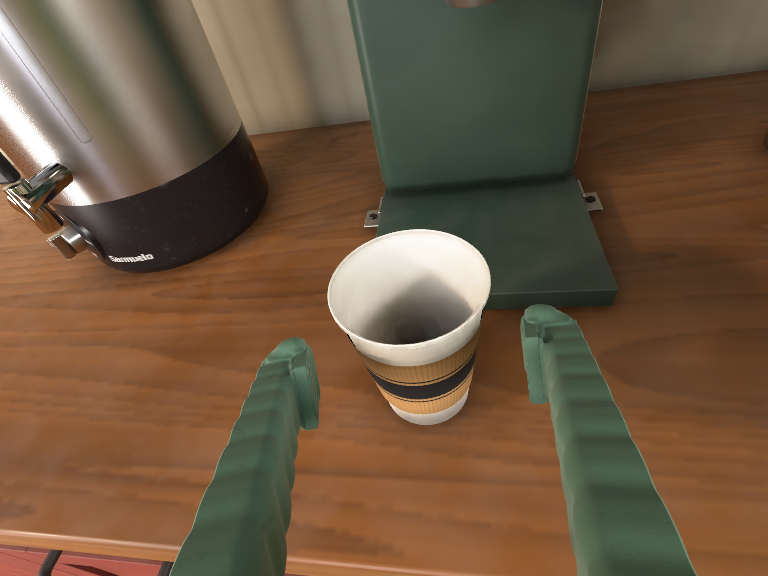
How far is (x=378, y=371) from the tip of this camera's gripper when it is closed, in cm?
2.4

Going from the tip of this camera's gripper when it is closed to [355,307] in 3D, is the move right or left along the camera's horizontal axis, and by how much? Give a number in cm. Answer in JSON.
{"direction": "left", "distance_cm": 3.6}

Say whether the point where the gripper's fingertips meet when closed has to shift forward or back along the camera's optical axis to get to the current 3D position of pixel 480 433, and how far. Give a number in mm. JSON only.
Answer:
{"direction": "forward", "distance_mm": 47}

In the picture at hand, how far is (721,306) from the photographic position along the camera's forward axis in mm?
312

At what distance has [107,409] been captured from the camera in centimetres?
34.5

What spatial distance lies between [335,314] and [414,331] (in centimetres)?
10.2

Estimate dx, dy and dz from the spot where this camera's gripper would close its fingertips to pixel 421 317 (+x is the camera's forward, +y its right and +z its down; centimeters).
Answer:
(7.3, 0.9, -1.7)

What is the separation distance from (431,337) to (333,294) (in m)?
0.107

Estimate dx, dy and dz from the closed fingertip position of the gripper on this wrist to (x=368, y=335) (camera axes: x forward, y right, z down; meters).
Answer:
(0.051, -0.029, -0.007)

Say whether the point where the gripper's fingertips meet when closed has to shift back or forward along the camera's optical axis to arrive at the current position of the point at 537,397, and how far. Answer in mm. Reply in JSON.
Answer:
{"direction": "back", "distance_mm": 41}

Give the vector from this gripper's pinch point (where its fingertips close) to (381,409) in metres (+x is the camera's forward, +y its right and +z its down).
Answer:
(0.071, -0.020, 0.050)

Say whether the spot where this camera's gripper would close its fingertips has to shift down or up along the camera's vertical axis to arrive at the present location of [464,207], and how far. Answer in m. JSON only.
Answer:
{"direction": "up", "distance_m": 0.120}

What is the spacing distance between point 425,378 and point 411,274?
77 millimetres

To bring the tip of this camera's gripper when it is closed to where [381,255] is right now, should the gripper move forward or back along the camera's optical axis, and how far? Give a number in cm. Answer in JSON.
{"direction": "forward", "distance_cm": 3.5}

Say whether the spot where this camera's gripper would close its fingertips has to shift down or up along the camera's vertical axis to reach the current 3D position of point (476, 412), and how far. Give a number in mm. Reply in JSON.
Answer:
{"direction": "down", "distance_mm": 48}

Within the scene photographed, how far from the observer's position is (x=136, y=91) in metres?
0.356

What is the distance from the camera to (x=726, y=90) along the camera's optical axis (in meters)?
0.531

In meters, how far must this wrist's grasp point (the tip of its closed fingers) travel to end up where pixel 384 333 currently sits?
0.071

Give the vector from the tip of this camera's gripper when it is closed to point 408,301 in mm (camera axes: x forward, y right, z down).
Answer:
(63, -1, -29)

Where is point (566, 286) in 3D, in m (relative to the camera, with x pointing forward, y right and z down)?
(0.326, 0.143, -0.001)
